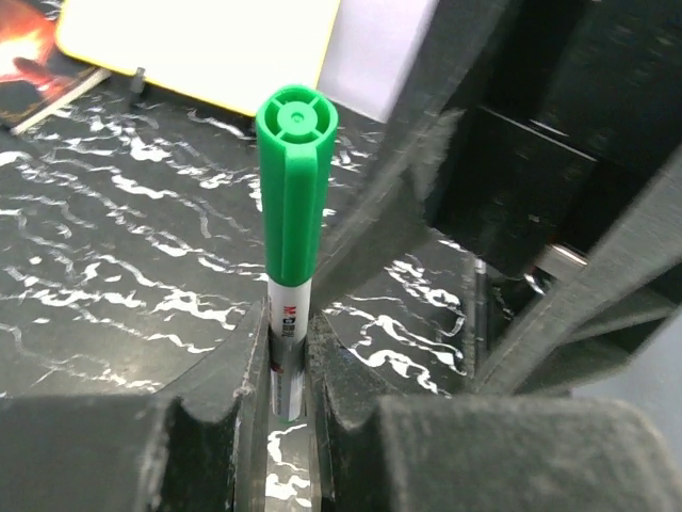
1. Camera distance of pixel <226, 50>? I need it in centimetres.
It's about 54.4 centimeters away.
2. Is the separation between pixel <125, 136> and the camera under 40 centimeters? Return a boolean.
False
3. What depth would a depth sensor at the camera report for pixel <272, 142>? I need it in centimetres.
Close to 6.7 centimeters.
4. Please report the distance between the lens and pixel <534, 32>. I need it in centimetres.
13.7 centimeters.
